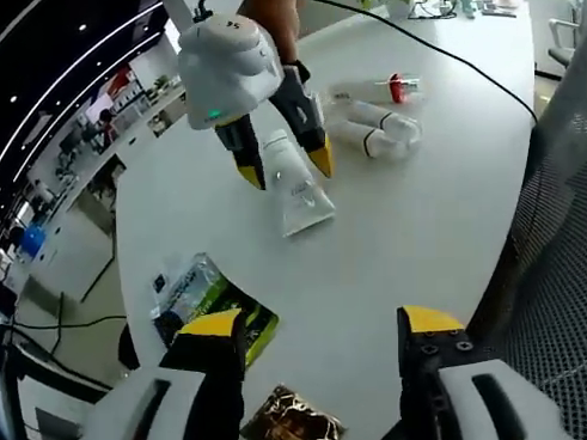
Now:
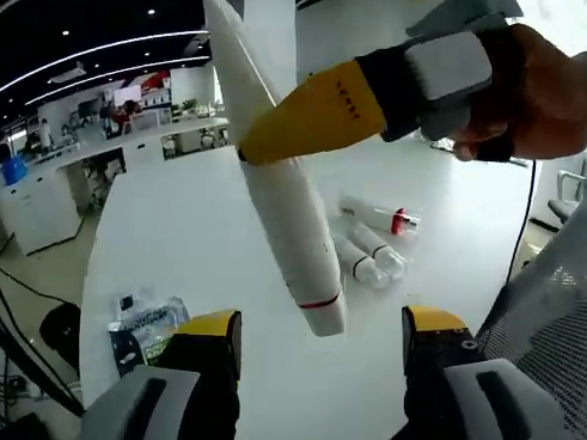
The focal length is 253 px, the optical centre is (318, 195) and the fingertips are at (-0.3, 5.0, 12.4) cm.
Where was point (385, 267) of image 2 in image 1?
[397, 134]
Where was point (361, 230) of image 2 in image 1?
[361, 107]
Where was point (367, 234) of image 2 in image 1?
[369, 109]
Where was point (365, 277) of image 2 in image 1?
[378, 151]
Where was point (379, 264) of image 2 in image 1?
[390, 134]
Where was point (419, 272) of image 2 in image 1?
[435, 131]
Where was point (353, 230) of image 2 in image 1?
[352, 110]
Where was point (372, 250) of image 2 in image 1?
[378, 121]
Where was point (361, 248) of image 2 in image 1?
[366, 123]
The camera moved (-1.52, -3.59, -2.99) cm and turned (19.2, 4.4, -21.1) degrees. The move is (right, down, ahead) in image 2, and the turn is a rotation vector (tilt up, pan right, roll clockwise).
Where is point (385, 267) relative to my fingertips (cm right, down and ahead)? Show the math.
Same point in image 1: (397, 134)
Lens distortion: too large to triangulate
Depth by eye ≈ 30.8 cm
Right of the camera ≈ 8.6 cm
Down from the camera ≈ 9.2 cm
From the fingertips = (right, down, depth) - fingertips = (8.6, 9.2, 30.8) - (-0.3, 5.0, 12.4) = (8.9, 4.2, 18.4) cm
Between the fingers? no
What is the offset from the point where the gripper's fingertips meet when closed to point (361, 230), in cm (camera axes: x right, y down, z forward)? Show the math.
Same point in image 1: (361, 107)
Lens distortion: too large to triangulate
Depth by eye ≈ 38.0 cm
Right of the camera = (x - centre x) * depth / focal length = (361 - 318) * 38.0 / 253 = 6.5 cm
Down from the camera = (y - centre y) * depth / focal length = (230 - 195) * 38.0 / 253 = 5.3 cm
From the fingertips = (right, down, depth) - fingertips = (6.5, 5.3, 38.0) - (-0.3, 5.0, 12.4) = (6.8, 0.3, 25.6) cm
Between the fingers? no
